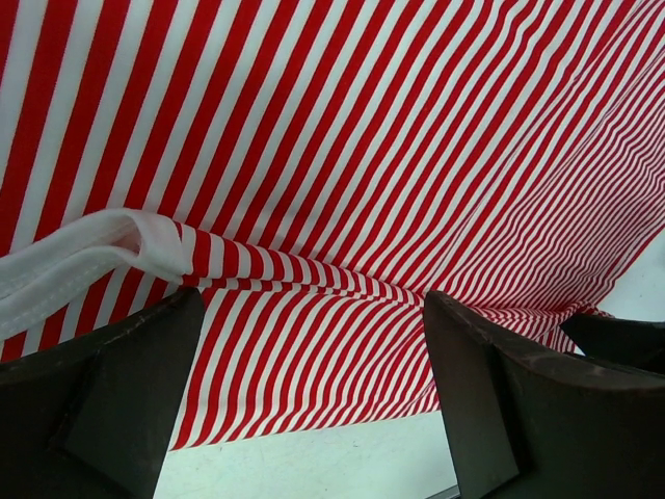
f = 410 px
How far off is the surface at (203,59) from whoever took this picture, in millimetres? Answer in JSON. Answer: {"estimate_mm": 110}
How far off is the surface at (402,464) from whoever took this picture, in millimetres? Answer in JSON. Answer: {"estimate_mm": 366}
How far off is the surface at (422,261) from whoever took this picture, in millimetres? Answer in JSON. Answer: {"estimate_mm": 211}
